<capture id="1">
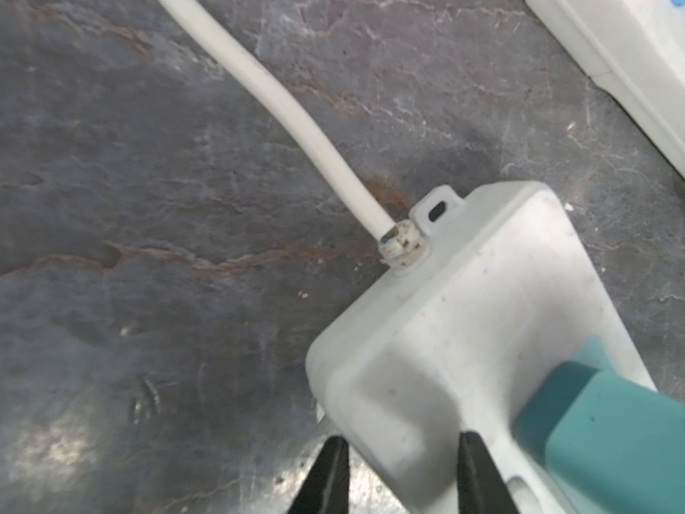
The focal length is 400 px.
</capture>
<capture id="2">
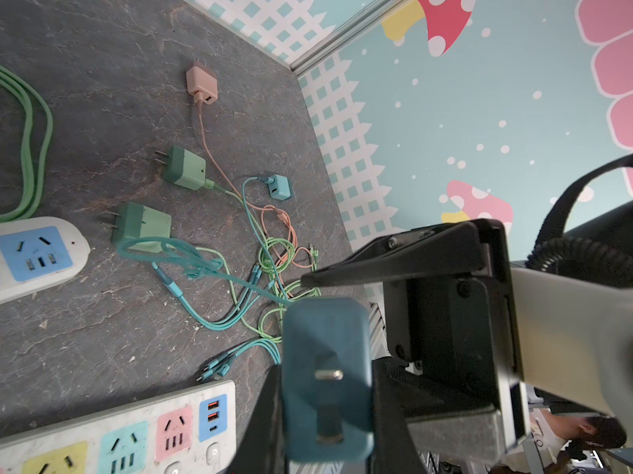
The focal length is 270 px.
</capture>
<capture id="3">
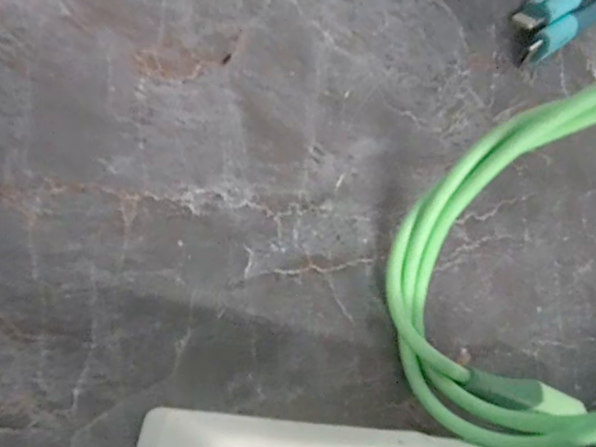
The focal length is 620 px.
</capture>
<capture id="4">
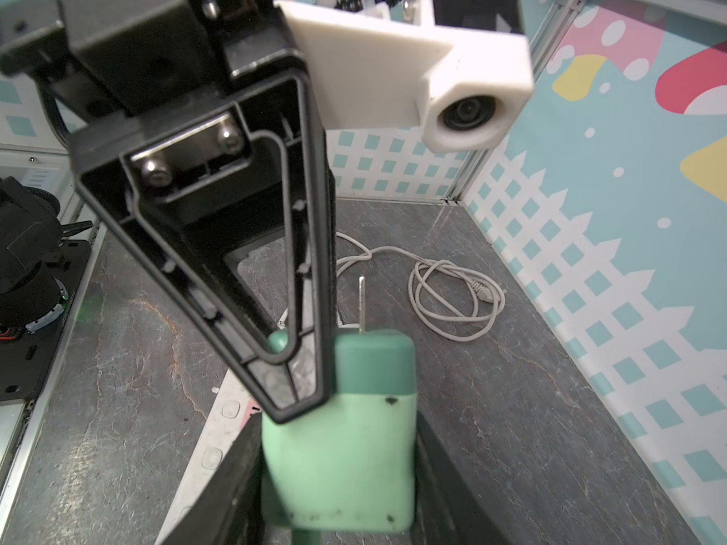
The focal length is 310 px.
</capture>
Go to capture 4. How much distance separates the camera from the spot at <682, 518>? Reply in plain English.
Depth: 427 mm.
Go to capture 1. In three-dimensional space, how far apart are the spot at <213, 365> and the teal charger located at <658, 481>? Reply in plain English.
They're about 100 mm apart.
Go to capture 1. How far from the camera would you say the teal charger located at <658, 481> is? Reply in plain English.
Estimated at 67 mm.
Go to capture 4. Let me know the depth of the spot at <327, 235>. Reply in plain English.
It's 82 mm away.
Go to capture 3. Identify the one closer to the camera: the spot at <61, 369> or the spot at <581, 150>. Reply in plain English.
The spot at <61, 369>, by the look of it.
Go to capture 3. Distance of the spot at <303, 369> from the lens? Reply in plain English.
Maybe 138 mm.
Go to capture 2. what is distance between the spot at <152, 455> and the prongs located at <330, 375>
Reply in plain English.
The distance is about 266 mm.
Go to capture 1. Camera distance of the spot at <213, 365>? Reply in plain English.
Maybe 112 mm.
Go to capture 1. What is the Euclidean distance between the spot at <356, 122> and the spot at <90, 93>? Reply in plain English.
Looks like 64 mm.
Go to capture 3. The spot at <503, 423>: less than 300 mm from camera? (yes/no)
Yes
